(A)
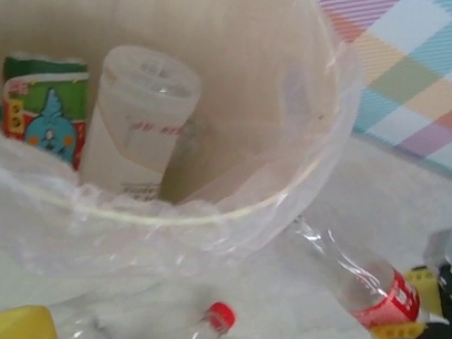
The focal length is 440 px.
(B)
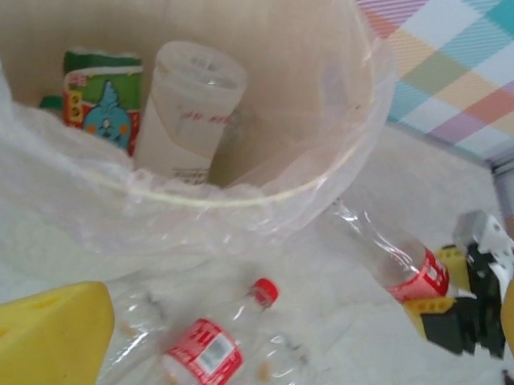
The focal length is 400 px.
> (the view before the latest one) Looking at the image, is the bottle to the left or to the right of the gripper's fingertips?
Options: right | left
right
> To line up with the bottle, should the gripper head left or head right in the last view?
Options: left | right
right
